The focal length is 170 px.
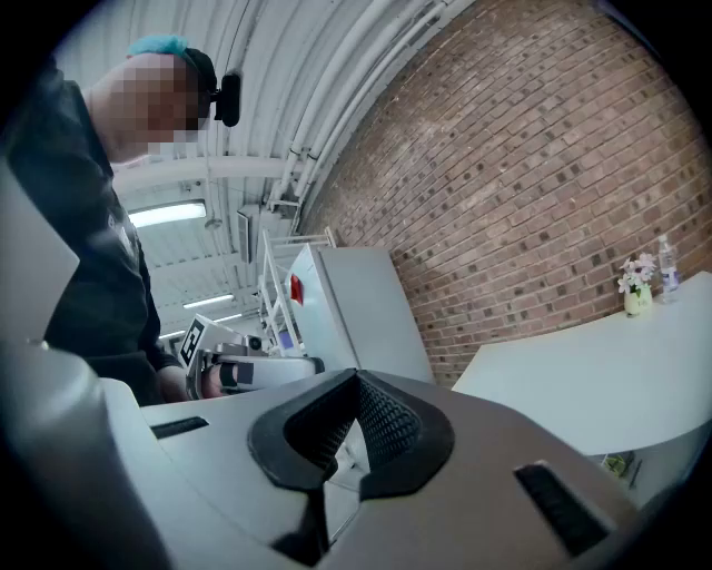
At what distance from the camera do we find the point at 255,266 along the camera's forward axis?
3182mm

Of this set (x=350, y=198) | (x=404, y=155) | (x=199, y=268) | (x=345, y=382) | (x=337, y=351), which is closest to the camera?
(x=345, y=382)

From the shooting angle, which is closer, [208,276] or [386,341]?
[386,341]

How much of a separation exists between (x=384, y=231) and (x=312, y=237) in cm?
65.7

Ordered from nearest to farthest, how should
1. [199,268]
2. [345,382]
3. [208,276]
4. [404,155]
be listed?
[345,382], [404,155], [199,268], [208,276]

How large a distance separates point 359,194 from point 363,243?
1.325 feet

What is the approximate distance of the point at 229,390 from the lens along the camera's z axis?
13.3cm

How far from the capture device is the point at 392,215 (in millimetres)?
1067

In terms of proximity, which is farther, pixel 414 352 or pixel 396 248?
pixel 396 248

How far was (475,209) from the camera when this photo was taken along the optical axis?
665 millimetres

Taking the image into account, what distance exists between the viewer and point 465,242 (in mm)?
742

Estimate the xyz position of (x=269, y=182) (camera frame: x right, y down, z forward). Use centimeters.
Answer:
(-102.6, -124.8, 170.2)

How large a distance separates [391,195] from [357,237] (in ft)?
1.503

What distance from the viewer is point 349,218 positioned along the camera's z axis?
1415mm

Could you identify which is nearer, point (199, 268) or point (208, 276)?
point (199, 268)

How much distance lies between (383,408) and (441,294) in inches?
37.67

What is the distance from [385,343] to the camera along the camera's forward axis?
81.2 centimetres

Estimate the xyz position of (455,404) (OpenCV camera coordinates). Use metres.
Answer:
(0.046, 0.055, 0.061)

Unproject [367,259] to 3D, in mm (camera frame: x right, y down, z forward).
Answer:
(71, -146, 938)

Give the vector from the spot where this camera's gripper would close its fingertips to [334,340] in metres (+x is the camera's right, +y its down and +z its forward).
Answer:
(-0.085, 0.188, 0.613)

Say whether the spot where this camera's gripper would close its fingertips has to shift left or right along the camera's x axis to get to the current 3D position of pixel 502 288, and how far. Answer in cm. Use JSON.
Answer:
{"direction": "right", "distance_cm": 69.5}

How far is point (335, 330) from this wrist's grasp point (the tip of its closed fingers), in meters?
0.609

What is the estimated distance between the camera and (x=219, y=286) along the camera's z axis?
128.51 inches

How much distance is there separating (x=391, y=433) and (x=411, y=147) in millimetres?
1243

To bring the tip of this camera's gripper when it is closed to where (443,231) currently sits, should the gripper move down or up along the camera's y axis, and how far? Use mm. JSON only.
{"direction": "up", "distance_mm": 349}

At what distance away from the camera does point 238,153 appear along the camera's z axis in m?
1.197

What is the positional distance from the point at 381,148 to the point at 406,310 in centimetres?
114.0
